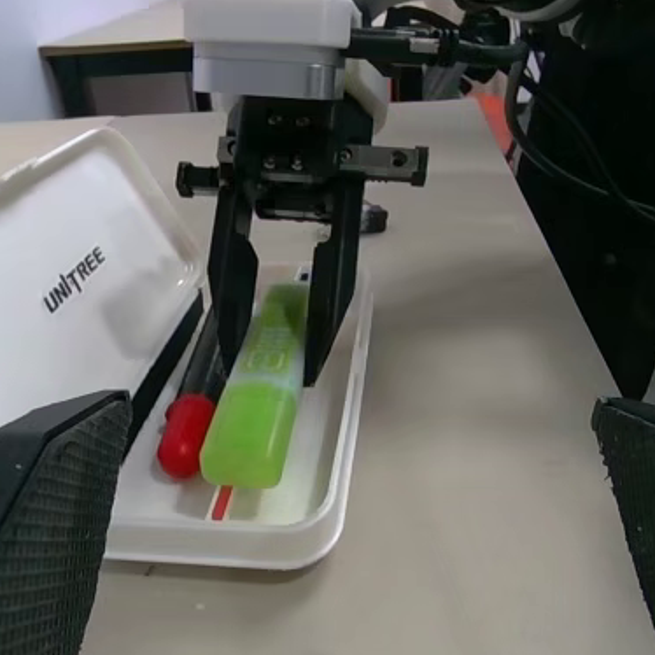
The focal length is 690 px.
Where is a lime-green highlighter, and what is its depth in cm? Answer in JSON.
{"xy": [244, 450], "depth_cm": 21.7}
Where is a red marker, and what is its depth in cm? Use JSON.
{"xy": [190, 415], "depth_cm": 25.1}
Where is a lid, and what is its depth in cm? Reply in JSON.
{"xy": [46, 289], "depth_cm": 26.3}
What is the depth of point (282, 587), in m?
0.205
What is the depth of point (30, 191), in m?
0.275
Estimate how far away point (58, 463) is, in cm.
7.7
